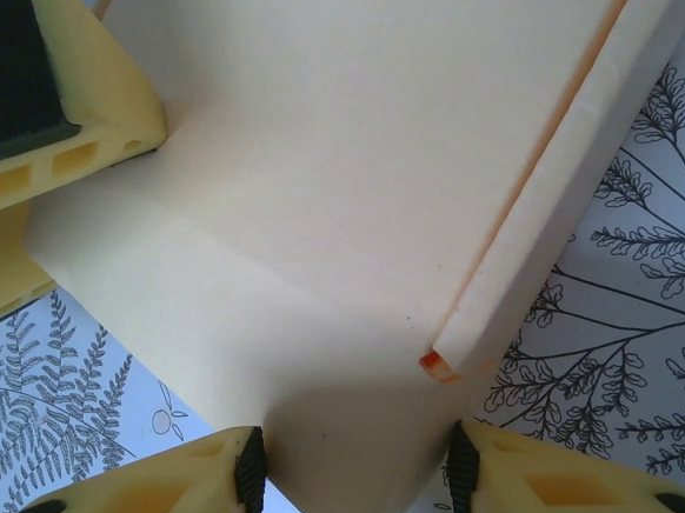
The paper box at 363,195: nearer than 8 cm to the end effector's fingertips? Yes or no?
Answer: yes
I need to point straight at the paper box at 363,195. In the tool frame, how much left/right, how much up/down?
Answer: right 0.1 cm, up 4.8 cm
